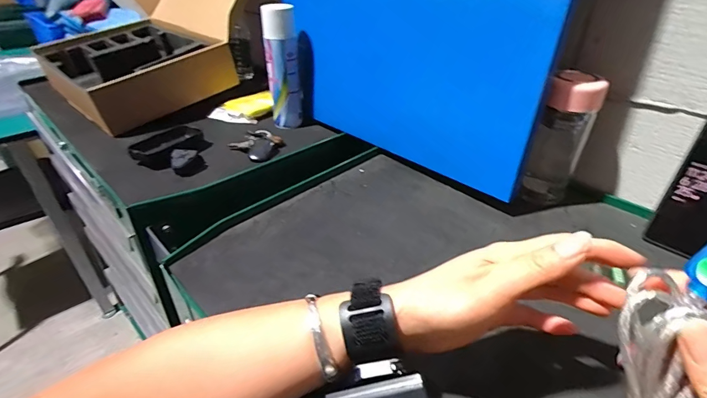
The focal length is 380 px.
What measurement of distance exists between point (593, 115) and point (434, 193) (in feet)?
0.68

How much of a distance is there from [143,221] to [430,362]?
0.41 metres

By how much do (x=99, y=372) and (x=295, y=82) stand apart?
518 millimetres

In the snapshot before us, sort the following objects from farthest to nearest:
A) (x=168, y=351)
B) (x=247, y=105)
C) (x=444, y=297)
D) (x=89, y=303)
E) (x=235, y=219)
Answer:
1. (x=89, y=303)
2. (x=247, y=105)
3. (x=235, y=219)
4. (x=168, y=351)
5. (x=444, y=297)

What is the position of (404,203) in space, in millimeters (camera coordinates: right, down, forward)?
(69, 6, 516)

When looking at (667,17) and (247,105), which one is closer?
(667,17)

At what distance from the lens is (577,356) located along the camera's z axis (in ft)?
1.04

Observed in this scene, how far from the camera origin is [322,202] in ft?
1.65

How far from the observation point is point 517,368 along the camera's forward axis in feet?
1.00

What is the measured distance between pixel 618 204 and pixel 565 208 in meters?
0.07

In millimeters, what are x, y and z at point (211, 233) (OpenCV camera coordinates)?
(-160, 38, 429)

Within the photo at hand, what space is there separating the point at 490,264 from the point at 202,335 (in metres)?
0.20

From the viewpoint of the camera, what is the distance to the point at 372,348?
0.24 metres

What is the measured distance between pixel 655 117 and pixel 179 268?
21.87 inches

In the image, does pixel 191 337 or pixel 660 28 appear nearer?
pixel 191 337

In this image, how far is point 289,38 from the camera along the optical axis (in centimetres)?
64.5

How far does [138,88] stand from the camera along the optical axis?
2.257 feet

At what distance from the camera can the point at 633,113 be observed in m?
0.45

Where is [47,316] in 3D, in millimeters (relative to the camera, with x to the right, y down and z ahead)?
(-1274, 490, 1586)

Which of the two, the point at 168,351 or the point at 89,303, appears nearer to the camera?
the point at 168,351

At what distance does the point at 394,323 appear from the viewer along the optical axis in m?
0.24

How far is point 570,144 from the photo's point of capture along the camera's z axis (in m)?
0.47

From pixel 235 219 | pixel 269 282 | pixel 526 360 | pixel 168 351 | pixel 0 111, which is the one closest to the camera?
pixel 168 351
